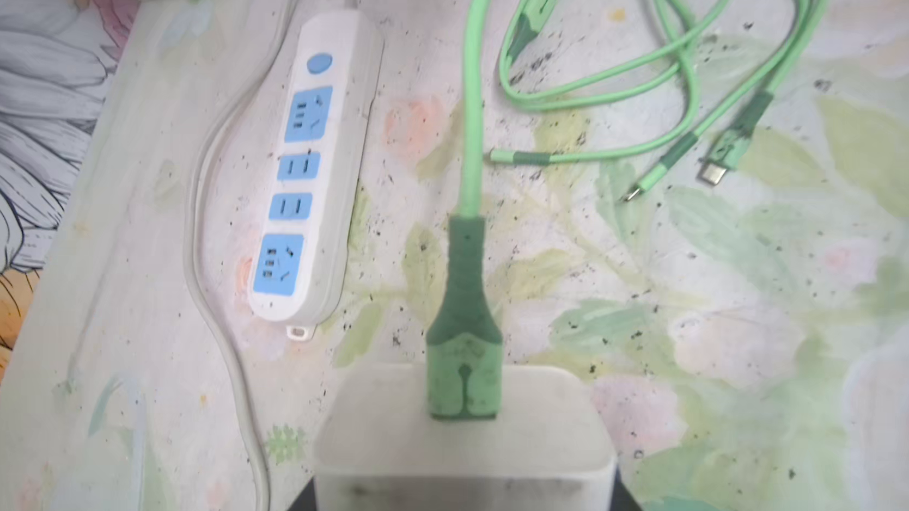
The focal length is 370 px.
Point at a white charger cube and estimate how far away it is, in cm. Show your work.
Position in the image: (485, 499)
Edge pixels: (315, 480), (614, 480)
Size in the image = 614 − 315 = 299 px
Physical size ≈ 5.5 cm
Depth = focal length × physical size ÷ size in the image = 370 × 5.5 ÷ 299 = 6.8 cm
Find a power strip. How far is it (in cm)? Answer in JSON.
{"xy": [300, 257], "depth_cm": 21.8}
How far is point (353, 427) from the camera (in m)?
0.075
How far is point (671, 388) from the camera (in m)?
0.156
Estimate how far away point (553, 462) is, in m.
0.069
